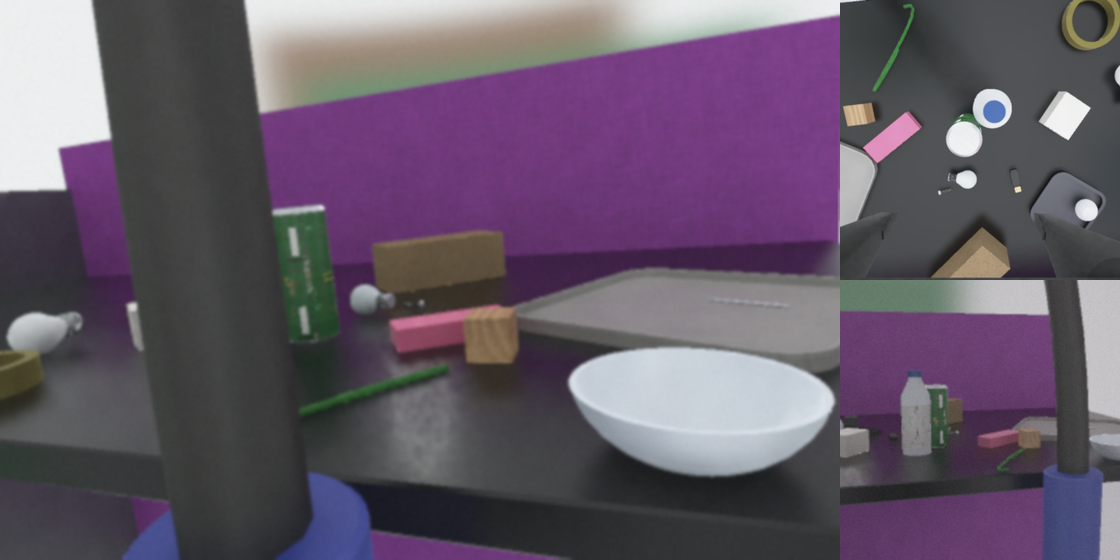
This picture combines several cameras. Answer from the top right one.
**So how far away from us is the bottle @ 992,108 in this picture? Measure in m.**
Depth: 0.326 m.

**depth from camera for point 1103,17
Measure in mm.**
Point 1103,17 sits about 460 mm away.

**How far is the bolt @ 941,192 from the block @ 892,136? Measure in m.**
I get 0.147 m.

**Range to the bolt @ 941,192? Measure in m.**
It's roughly 0.520 m from the lens.

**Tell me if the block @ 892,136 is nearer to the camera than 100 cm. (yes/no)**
yes

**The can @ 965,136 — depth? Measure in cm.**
Approximately 36.7 cm.

